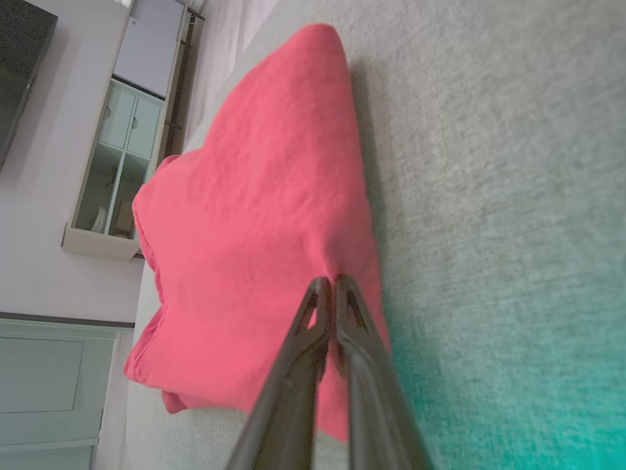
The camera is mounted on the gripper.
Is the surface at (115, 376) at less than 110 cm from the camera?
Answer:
No
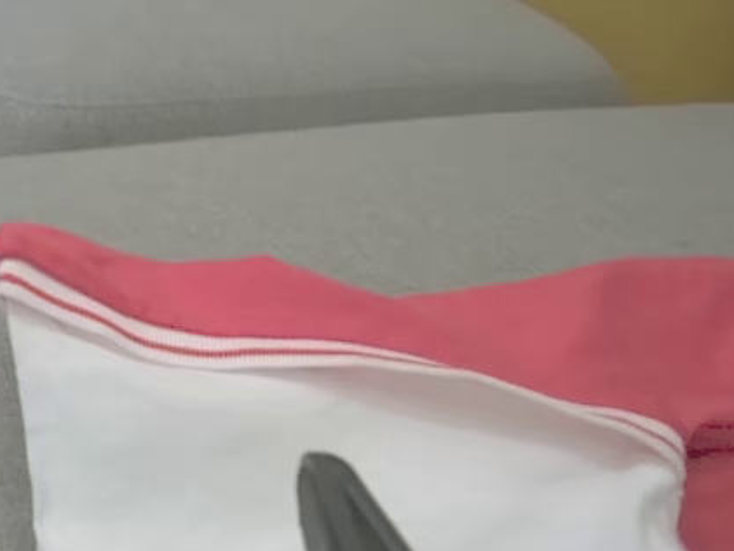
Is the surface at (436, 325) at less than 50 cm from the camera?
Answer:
Yes
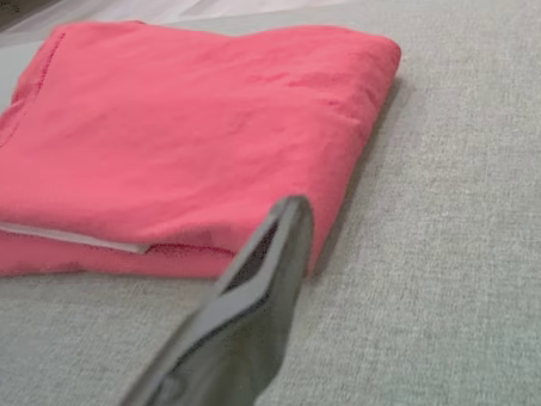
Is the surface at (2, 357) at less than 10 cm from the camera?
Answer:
No
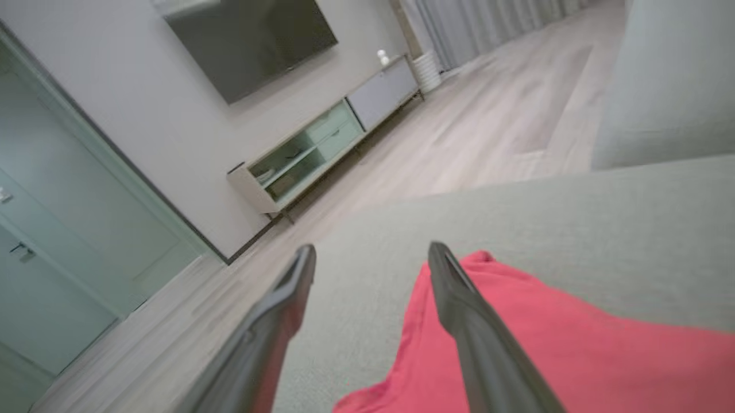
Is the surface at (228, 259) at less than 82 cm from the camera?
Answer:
No
